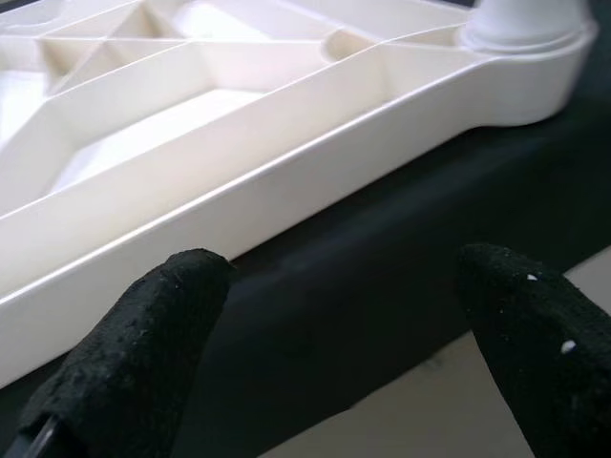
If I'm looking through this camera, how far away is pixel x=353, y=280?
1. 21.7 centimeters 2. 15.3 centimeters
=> 2. 15.3 centimeters
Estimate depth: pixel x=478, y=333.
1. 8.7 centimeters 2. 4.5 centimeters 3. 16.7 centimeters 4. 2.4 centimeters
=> 1. 8.7 centimeters
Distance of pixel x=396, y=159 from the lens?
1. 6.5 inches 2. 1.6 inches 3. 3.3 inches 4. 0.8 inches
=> 1. 6.5 inches
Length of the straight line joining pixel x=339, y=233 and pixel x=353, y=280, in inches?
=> 0.8 inches
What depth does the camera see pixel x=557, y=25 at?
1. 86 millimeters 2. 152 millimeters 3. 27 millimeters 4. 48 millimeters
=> 2. 152 millimeters
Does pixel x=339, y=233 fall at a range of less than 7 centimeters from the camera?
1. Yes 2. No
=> 2. No
